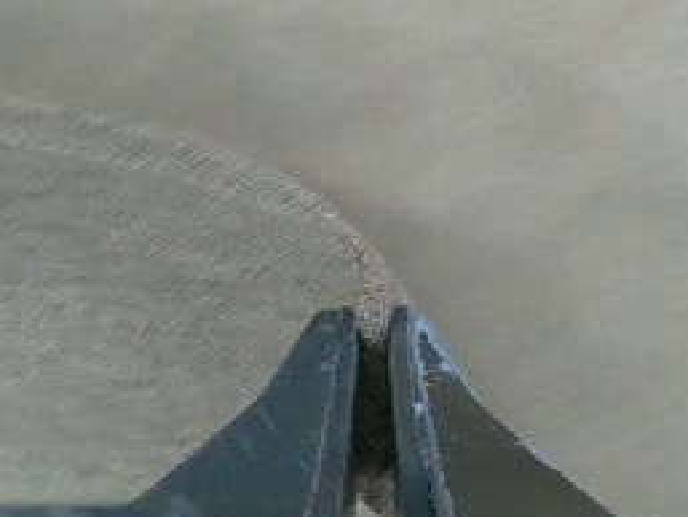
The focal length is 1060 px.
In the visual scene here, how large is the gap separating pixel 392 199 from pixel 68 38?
3.22 inches

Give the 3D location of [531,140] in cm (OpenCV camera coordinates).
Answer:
(4.4, -2.8, 24.6)

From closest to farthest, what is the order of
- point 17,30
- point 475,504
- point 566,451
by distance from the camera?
point 475,504
point 17,30
point 566,451

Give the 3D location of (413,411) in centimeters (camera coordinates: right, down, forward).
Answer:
(0.7, 1.5, 10.4)

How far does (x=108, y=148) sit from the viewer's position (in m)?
0.240

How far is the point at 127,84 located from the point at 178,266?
0.043 metres

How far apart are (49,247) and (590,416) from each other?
136mm

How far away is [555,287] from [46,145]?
0.123 meters

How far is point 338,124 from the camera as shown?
243 millimetres

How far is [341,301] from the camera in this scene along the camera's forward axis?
248 millimetres

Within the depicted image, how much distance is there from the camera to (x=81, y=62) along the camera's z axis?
9.31 inches

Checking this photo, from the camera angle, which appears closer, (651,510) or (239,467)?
(239,467)

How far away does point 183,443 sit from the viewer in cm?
25.5

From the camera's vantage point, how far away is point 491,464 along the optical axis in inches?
3.55

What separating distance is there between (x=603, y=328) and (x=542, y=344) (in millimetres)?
16

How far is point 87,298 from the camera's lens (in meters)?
0.246

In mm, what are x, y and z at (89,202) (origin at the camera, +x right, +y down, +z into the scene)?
(-58, -13, 242)

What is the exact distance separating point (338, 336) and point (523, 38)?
131mm

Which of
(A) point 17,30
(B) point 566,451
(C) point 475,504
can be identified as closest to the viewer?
(C) point 475,504

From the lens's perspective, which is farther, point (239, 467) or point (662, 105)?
point (662, 105)

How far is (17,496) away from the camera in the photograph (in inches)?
10.07

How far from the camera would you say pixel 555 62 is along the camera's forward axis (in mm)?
242

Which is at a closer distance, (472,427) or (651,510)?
(472,427)
